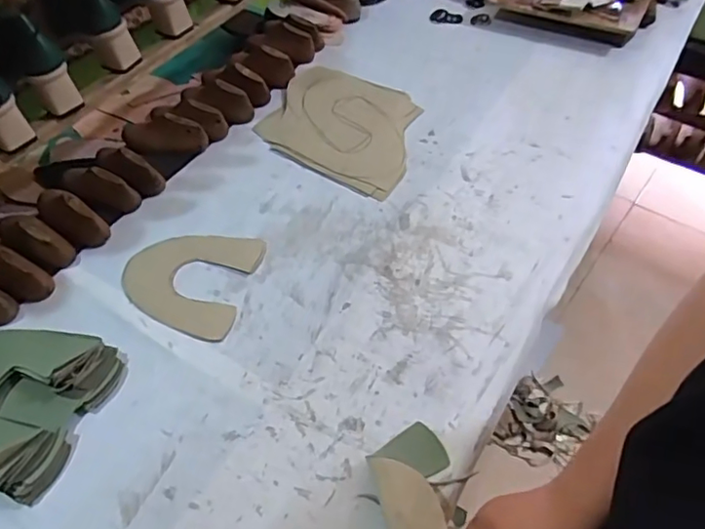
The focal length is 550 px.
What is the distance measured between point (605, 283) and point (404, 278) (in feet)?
3.824

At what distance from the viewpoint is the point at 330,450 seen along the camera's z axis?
56.8 centimetres

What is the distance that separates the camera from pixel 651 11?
99.6 cm

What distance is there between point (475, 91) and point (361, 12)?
331 mm

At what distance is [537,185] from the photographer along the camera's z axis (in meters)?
0.772

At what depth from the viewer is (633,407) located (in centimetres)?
44.1

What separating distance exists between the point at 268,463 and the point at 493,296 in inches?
12.74

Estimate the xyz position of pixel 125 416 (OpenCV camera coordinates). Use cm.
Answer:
(-24.9, 16.6, 60.0)

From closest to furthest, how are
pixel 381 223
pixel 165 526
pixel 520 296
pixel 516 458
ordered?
pixel 165 526
pixel 520 296
pixel 381 223
pixel 516 458

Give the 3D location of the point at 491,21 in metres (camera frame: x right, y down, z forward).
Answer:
(0.257, -0.448, 1.025)

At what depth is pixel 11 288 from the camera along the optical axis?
698 mm

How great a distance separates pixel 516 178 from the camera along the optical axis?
790mm

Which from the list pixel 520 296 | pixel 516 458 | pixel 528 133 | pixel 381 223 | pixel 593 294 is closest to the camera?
pixel 520 296

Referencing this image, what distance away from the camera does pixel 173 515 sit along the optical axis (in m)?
0.535

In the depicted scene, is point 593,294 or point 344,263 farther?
point 593,294

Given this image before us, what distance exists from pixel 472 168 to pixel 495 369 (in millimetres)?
326

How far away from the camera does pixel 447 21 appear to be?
1.054 metres

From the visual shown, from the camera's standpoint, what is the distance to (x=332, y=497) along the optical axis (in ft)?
1.765

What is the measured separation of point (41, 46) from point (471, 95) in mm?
627

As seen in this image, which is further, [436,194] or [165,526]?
[436,194]

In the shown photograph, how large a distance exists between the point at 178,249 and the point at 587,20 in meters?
0.780

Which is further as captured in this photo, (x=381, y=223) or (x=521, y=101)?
(x=521, y=101)

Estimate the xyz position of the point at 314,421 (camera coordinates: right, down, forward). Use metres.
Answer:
(-0.041, 0.167, 0.589)
